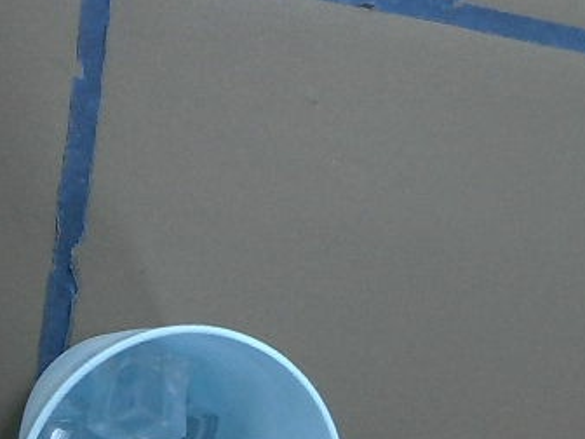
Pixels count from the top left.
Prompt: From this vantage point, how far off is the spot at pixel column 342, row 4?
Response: 29.0 centimetres.

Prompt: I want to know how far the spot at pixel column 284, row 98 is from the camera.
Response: 28.0 centimetres.

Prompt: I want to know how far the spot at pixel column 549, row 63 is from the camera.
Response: 32.4 centimetres.

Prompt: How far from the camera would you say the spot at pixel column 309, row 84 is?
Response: 28.4 centimetres.

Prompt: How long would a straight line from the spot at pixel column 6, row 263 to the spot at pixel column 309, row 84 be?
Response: 11.9 centimetres.

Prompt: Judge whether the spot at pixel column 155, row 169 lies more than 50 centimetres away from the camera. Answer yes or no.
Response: No.

